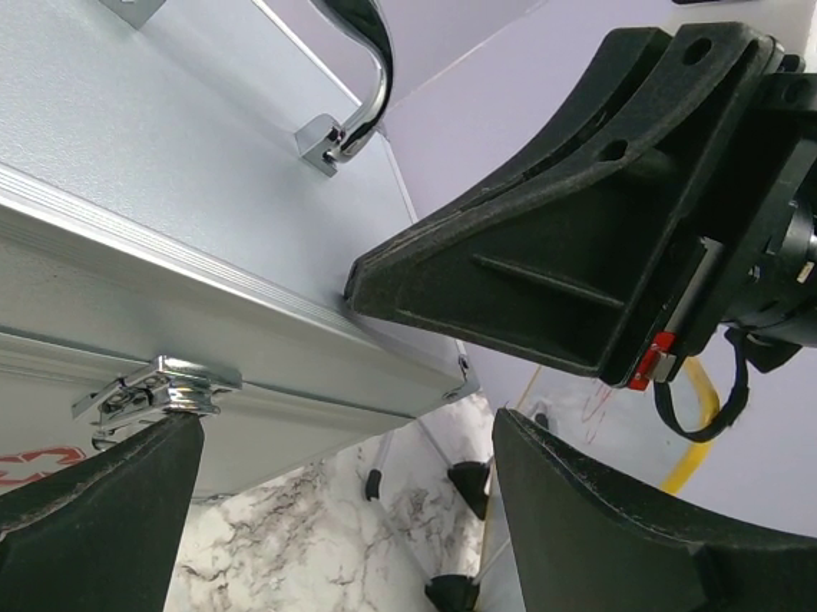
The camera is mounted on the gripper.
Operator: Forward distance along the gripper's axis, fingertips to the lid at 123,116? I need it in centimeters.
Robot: Approx. 3.5 centimeters.
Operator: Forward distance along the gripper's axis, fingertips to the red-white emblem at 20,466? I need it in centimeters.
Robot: Approx. 0.9 centimeters.
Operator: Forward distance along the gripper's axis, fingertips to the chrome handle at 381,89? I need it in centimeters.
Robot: Approx. 9.8 centimeters.
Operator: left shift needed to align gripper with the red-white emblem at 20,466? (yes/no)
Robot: yes
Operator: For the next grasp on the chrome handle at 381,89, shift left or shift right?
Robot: My answer: right.
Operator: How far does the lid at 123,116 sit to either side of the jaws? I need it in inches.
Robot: 1.8 inches left to line up with the lid at 123,116.
